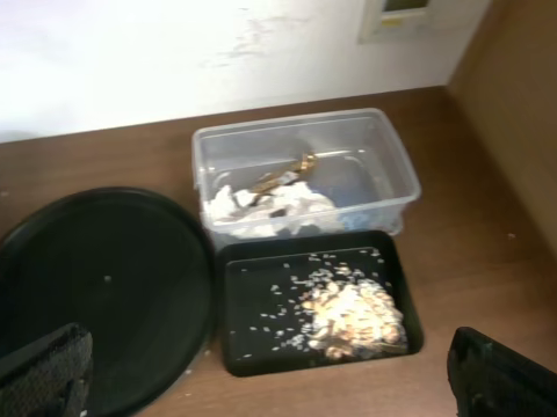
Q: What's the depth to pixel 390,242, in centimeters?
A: Approximately 57.9 centimeters.
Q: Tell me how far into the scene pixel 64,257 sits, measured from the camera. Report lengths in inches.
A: Close to 22.6 inches.
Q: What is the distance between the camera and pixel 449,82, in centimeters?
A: 82.1 centimeters.
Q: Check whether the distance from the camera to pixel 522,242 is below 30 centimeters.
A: no
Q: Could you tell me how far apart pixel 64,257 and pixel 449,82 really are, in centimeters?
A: It's about 82.3 centimeters.
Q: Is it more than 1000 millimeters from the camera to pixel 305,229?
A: no
